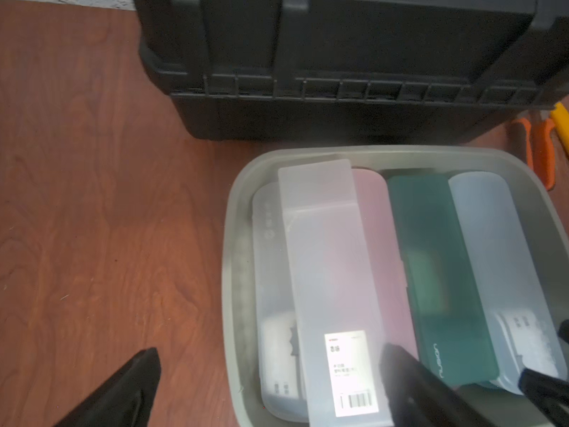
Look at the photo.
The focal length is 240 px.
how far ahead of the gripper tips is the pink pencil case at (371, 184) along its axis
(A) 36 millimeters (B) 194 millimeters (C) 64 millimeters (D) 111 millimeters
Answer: (B) 194 millimeters
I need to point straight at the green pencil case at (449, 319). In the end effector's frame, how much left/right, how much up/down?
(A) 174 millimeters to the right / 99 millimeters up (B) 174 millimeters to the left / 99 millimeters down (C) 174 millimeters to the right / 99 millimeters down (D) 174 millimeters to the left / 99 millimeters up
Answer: (C) 174 millimeters to the right / 99 millimeters down
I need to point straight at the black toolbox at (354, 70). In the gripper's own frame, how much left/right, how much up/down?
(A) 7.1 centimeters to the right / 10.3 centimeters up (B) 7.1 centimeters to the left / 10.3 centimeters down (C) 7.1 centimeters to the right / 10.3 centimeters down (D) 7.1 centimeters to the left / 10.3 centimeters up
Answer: (A) 7.1 centimeters to the right / 10.3 centimeters up
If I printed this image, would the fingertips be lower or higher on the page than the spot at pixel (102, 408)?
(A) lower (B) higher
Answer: (B) higher
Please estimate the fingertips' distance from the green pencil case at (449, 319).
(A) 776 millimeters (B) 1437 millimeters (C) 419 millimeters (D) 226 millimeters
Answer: (D) 226 millimeters
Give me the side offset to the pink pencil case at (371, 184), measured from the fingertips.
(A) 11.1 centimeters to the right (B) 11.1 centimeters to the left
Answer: (A) 11.1 centimeters to the right
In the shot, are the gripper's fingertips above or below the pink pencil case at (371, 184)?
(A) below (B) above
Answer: (A) below
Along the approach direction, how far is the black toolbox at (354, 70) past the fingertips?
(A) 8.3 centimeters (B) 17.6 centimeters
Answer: (B) 17.6 centimeters
